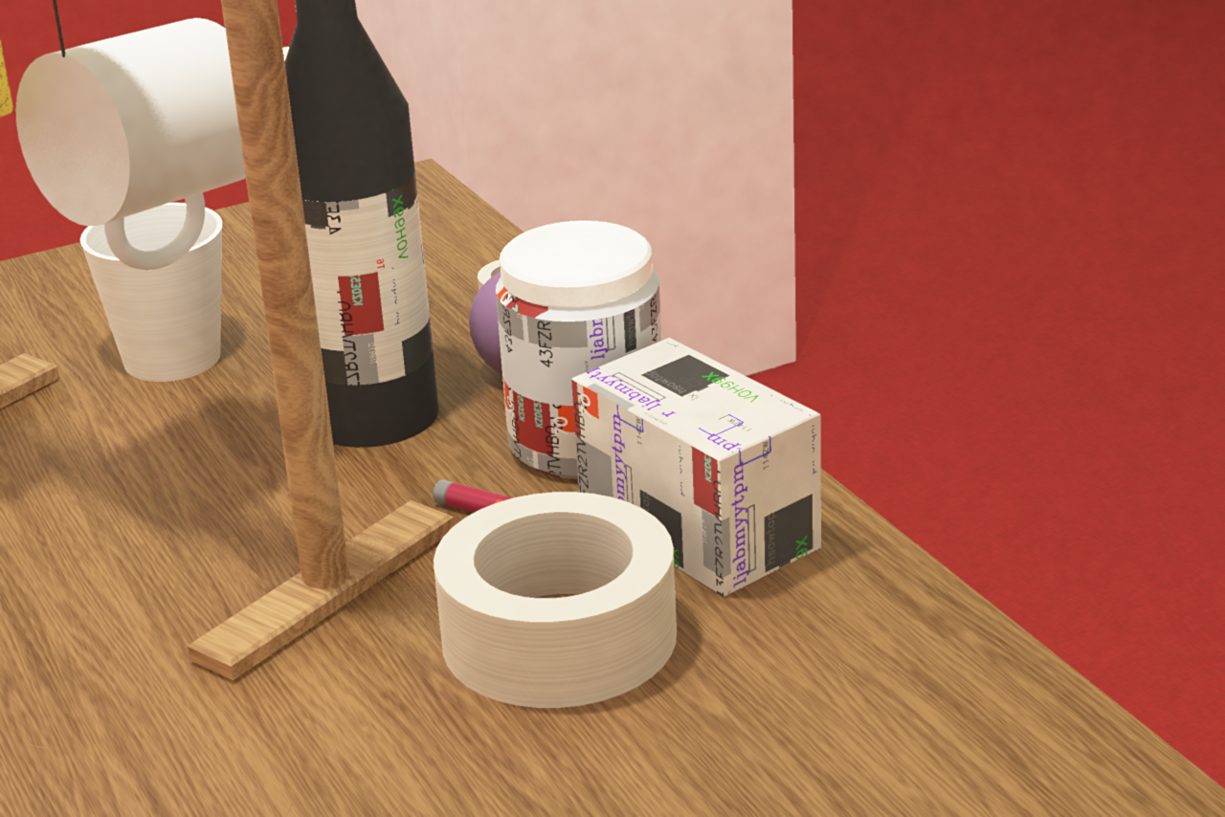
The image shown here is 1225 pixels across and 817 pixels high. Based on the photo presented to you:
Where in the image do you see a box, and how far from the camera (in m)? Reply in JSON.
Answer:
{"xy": [702, 460], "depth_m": 1.072}

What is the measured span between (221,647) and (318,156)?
26.9cm

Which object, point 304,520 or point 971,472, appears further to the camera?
point 971,472

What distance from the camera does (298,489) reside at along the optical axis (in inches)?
42.35

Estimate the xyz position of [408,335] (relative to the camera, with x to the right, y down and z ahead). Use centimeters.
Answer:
(-11.3, -4.0, 122.9)

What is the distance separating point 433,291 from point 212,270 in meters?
0.164

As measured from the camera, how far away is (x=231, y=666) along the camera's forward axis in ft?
3.446

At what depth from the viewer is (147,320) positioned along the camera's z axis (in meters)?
1.304

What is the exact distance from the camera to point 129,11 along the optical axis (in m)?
4.070

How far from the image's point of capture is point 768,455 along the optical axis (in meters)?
1.082

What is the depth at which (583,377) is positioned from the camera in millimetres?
1140

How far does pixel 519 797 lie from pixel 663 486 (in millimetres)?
201

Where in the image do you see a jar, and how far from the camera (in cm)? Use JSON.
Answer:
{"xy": [567, 326], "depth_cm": 115.5}

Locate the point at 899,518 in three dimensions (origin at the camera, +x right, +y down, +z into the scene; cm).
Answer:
(31.1, 12.0, 241.0)

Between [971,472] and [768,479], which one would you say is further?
[971,472]

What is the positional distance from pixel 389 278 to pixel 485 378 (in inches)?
5.09

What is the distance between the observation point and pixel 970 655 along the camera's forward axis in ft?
3.431

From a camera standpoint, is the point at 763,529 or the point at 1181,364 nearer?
the point at 763,529

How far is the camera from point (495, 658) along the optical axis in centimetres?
102.1
